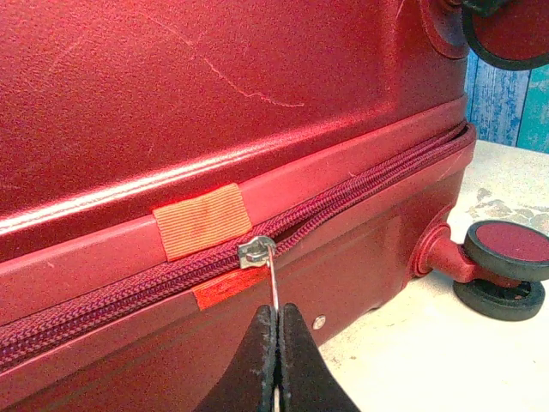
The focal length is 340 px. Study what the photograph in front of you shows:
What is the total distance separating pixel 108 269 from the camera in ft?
0.375

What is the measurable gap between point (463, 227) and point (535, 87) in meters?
0.323

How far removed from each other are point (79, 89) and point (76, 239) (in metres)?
0.047

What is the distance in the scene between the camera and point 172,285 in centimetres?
12.2

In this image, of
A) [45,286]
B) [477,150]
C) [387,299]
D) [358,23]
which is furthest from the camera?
[477,150]

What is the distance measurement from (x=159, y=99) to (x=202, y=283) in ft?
0.225

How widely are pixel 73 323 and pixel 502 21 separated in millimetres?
237

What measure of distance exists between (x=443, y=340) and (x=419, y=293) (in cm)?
4.3

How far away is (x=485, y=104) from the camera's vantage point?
0.560 meters

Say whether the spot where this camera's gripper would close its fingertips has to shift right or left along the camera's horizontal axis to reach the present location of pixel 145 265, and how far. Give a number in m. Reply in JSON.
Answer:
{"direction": "left", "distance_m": 0.048}

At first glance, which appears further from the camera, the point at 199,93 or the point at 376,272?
the point at 376,272

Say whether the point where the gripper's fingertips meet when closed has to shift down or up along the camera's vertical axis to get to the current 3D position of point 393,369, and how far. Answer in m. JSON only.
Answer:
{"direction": "down", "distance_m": 0.068}

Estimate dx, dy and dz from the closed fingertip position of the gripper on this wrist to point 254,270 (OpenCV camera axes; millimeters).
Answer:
(-10, -7, 43)

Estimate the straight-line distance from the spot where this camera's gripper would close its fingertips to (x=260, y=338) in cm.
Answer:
2.5

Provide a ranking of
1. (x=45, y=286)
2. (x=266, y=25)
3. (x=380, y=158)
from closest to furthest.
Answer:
(x=45, y=286), (x=266, y=25), (x=380, y=158)

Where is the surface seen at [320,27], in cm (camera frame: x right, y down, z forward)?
(1.9, -7.7, 14.2)

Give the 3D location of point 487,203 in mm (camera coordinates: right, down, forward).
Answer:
(227, -3, 357)

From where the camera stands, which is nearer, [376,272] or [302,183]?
[302,183]

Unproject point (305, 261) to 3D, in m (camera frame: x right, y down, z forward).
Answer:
(0.016, 0.029, 0.179)

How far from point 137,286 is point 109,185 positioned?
0.036 m

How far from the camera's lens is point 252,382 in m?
0.056

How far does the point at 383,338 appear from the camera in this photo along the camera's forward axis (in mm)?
226

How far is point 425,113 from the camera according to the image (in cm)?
20.0

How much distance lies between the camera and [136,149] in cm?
11.4

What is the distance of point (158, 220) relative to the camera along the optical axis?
120mm

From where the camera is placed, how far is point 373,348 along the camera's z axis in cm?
22.1

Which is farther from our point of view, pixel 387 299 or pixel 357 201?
pixel 387 299
